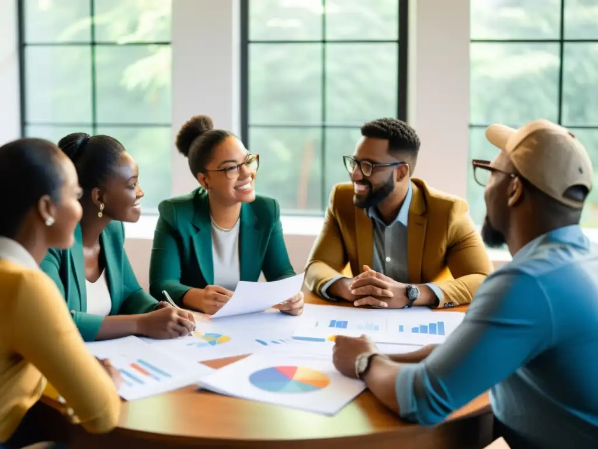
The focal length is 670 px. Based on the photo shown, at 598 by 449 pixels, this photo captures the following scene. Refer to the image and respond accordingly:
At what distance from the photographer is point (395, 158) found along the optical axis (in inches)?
98.6

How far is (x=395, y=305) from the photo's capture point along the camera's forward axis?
2137 mm

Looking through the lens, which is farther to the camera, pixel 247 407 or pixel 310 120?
pixel 310 120

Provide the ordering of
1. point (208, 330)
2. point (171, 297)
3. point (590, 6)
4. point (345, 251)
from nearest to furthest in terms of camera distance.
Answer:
point (208, 330) → point (171, 297) → point (345, 251) → point (590, 6)

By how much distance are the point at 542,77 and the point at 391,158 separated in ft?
7.04

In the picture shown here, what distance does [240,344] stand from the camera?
5.61 ft

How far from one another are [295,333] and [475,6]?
3.04 metres

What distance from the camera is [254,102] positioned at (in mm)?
4348

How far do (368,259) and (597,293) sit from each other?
1291mm

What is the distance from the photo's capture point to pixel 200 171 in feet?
8.21

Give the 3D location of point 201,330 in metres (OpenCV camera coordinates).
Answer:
(-0.27, 0.29, 1.84)

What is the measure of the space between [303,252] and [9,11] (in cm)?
257

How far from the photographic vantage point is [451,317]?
2045 millimetres

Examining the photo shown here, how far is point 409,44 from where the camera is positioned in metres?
4.16

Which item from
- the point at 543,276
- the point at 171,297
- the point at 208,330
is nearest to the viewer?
the point at 543,276

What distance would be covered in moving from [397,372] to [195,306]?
93cm

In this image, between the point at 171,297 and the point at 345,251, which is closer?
the point at 171,297

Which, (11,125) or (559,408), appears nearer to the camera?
(559,408)

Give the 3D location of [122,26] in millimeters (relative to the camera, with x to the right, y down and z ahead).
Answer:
(-1182, -1331, 4465)

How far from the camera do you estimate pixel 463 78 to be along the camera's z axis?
3828 millimetres

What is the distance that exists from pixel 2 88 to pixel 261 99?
1736mm

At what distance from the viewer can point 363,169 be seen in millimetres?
2486

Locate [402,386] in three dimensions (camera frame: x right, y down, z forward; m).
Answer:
(0.20, 0.31, 1.28)
